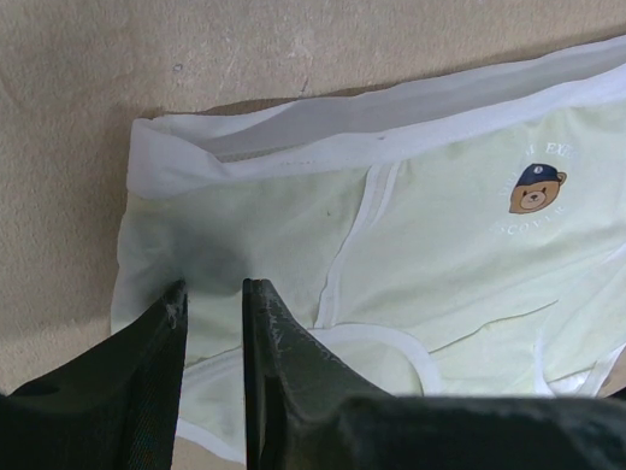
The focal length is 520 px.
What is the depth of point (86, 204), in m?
0.124
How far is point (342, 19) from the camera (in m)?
0.124
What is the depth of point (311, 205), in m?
0.149
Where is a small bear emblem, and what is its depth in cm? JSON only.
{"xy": [539, 181], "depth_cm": 18.2}
